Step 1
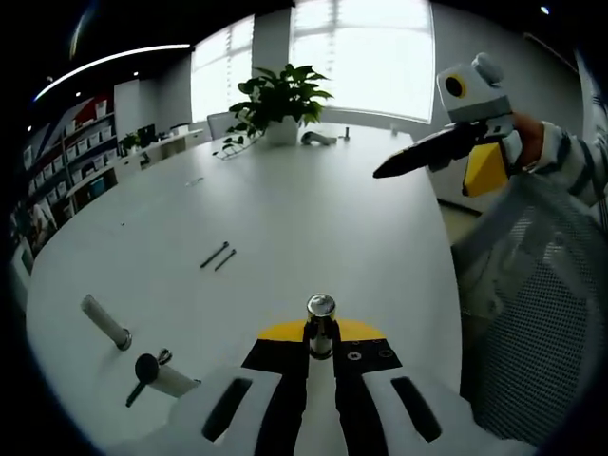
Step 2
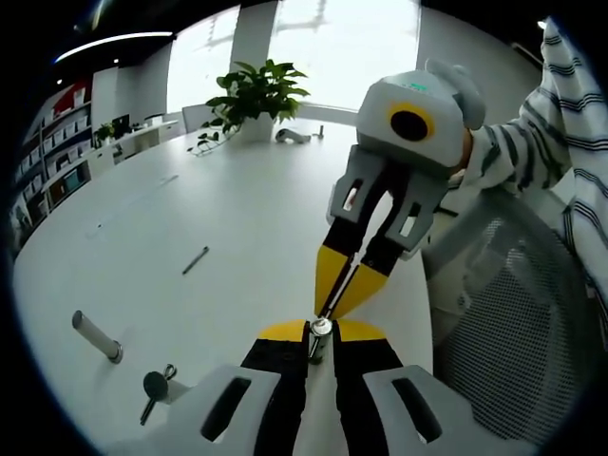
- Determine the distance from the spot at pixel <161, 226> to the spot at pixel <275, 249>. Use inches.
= 8.0
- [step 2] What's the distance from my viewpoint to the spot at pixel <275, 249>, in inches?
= 10.0
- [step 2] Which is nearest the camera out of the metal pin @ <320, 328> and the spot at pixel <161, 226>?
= metal pin @ <320, 328>
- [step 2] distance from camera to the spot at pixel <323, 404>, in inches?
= 4.5
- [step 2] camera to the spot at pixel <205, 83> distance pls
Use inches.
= 87.8
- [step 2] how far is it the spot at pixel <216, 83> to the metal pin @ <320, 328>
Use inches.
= 139.2
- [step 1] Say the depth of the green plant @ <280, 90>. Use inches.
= 25.4
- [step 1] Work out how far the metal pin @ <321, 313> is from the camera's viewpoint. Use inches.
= 3.6
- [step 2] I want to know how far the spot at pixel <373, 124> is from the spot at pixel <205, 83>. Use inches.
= 145.0
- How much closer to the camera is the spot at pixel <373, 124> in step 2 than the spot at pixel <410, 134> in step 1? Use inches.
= 69.0
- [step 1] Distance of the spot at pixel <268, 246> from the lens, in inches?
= 9.6
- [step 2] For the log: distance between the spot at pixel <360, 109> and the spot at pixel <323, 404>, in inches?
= 8.5
